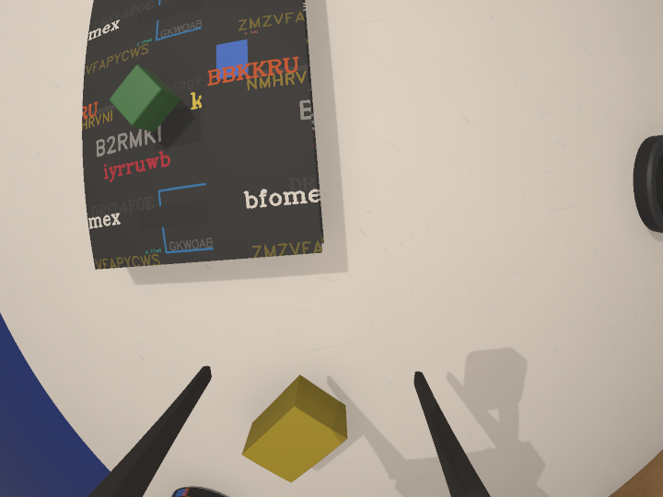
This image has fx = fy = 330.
**Question:** In the eye-in-hand camera, how far vertically is the block @ 144,99 from the gripper's approach line? Tell me briefly.
**Answer:** 11.8 centimetres up relative to the gripper axis.

**Question:** With 16 centimetres more along my pointing direction, would I still be short of the book? Answer yes or no.
**Answer:** No

**Question:** How far across, left or right, is the box @ 296,430 from the jaws? Answer in a sentence.
**Answer:** That's 1.5 centimetres to the left.

**Question:** The box @ 296,430: still ahead of the fingertips after they advance 15 centimetres in the direction they face? Answer yes or no.
**Answer:** No

**Question:** Gripper needs to go left or right to reach the block @ 144,99? Tell me briefly.
**Answer:** Left, no doubt.

